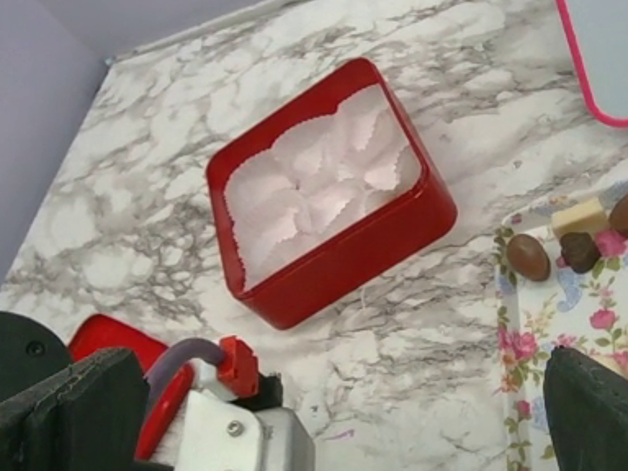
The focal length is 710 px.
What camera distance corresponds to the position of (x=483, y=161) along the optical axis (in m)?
0.568

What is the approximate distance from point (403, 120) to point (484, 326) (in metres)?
0.177

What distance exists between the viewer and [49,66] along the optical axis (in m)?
1.046

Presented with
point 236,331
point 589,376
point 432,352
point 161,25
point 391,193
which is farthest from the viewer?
point 161,25

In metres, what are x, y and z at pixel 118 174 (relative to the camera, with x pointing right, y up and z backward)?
(-0.233, 0.073, -0.877)

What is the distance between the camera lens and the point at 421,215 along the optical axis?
52.8cm

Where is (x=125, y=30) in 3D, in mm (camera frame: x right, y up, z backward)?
(-266, 290, -1045)

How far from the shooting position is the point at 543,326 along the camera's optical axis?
45.6cm

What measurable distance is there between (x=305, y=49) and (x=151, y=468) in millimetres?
581

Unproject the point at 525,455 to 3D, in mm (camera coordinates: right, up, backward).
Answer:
(128, -133, -414)

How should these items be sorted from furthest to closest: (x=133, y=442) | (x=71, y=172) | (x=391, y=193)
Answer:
1. (x=71, y=172)
2. (x=391, y=193)
3. (x=133, y=442)

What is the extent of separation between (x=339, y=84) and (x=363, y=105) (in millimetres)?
30

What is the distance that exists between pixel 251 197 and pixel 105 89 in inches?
17.91

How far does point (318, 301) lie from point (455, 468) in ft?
0.596

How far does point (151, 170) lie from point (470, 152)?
40.9 centimetres

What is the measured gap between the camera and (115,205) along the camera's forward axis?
843 mm

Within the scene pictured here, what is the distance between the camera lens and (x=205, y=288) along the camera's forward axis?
67.3 cm

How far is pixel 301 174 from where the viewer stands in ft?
2.156

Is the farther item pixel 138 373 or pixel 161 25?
pixel 161 25

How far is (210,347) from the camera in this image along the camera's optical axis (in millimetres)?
254

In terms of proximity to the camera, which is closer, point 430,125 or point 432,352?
point 432,352

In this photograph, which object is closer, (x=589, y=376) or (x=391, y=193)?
(x=589, y=376)

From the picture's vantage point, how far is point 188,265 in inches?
27.73
